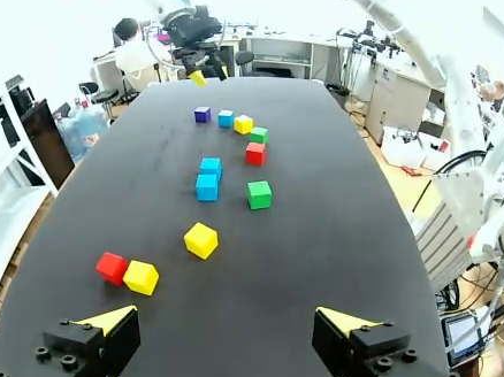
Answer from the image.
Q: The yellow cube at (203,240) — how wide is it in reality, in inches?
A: 1.6
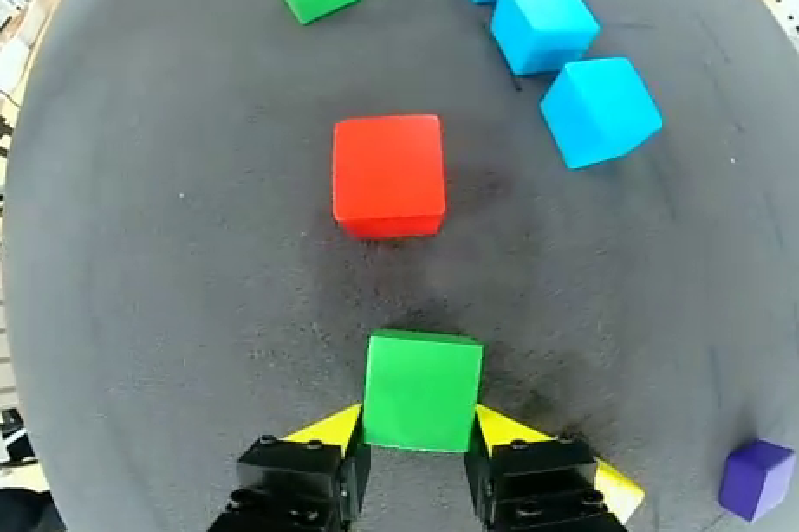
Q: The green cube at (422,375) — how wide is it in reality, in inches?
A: 1.0
